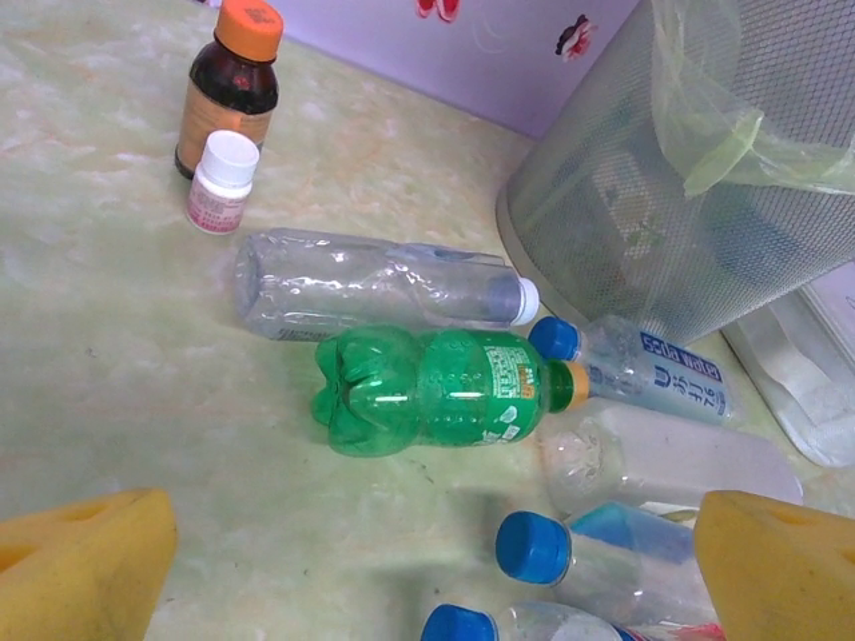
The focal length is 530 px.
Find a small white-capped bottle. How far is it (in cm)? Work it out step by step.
Location: (221, 187)
Endpoints: (206, 232), (238, 134)
Size in the image = √((238 − 206)² + (232 − 134)²) = 103 px
Physical size ≈ 5.5 cm
Distance from the camera = focal length × physical size / size in the image = 530 × 5.5 / 103 = 28.3 cm
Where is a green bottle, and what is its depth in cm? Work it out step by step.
Location: (452, 387)
Endpoints: (450, 330), (450, 445)
Size in the image = 445 − 330 = 115 px
Physical size ≈ 5.4 cm
Distance from the camera = focal length × physical size / size in the image = 530 × 5.4 / 115 = 24.9 cm
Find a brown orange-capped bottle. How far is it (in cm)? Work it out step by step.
Location: (233, 90)
Endpoints: (189, 82), (277, 98)
Size in the image = √((277 − 189)² + (98 − 82)²) = 89 px
Physical size ≈ 4.2 cm
Distance from the camera = focal length × physical size / size in the image = 530 × 4.2 / 89 = 25.0 cm
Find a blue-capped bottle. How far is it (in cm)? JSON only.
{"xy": [636, 367], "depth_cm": 33.0}
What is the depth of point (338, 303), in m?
0.241
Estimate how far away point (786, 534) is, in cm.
7.1
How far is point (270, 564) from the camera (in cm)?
21.1
